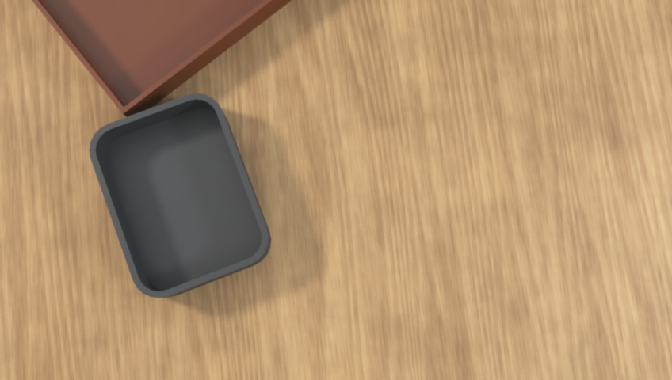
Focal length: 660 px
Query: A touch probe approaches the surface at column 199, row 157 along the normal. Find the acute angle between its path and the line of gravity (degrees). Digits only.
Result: 0
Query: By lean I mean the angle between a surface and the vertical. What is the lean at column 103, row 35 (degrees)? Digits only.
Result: 90
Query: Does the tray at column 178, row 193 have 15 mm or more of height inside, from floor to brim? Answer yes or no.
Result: yes
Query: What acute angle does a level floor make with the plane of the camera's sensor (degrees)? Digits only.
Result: 8
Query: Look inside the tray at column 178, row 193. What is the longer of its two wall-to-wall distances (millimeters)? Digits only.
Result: 143
